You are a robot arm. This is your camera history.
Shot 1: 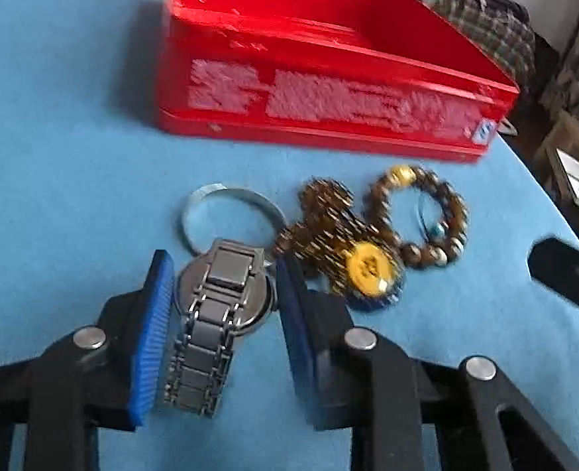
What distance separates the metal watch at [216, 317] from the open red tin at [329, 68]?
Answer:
15.3 cm
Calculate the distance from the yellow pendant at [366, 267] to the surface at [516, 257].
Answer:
12.3 cm
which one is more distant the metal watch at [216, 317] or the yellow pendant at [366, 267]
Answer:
the yellow pendant
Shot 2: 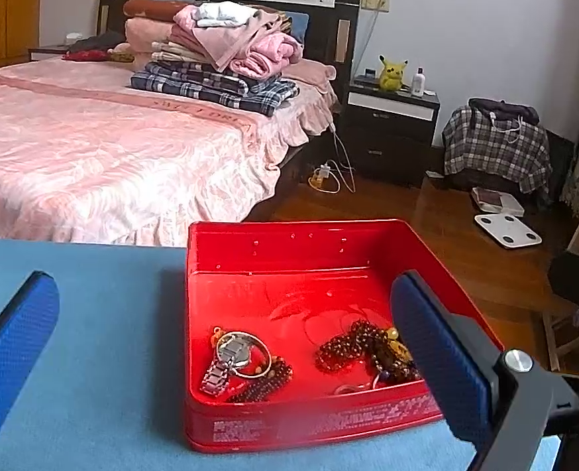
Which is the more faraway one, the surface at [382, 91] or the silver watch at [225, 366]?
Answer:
the surface at [382, 91]
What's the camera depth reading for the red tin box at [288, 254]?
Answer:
46.2 cm
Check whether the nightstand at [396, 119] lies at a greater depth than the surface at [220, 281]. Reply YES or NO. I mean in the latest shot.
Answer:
YES
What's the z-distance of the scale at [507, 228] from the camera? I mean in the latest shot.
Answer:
178.9 cm
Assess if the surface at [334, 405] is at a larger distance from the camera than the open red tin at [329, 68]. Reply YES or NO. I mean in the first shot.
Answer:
NO
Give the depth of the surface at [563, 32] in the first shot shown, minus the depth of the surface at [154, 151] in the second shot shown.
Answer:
95.2 cm
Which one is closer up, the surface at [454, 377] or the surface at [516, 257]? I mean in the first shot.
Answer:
the surface at [454, 377]
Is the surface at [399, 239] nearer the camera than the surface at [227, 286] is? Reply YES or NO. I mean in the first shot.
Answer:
NO
